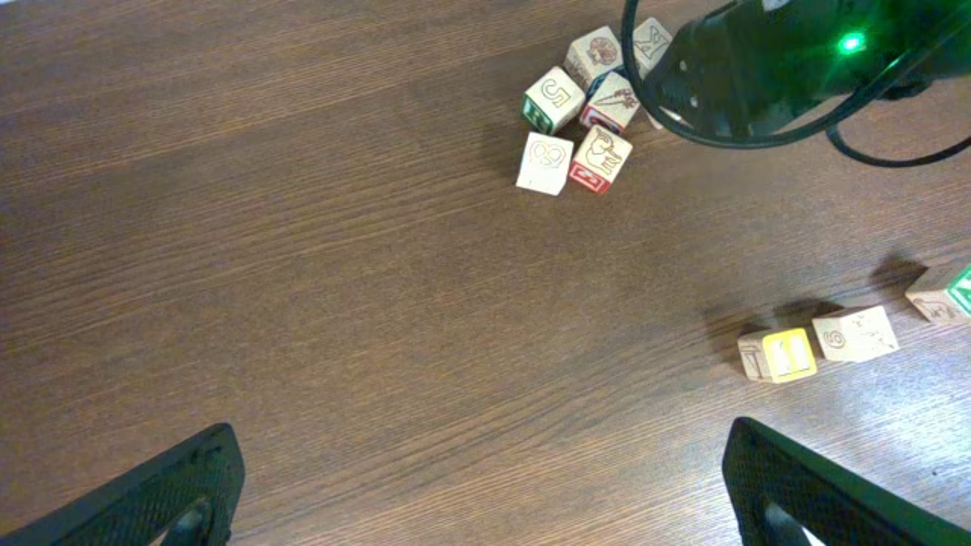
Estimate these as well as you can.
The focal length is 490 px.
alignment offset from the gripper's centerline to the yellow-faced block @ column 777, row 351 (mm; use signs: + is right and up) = (+184, -108)
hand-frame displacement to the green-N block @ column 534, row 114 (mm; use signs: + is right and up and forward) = (+33, +21, +285)
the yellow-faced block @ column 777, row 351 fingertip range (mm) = 283
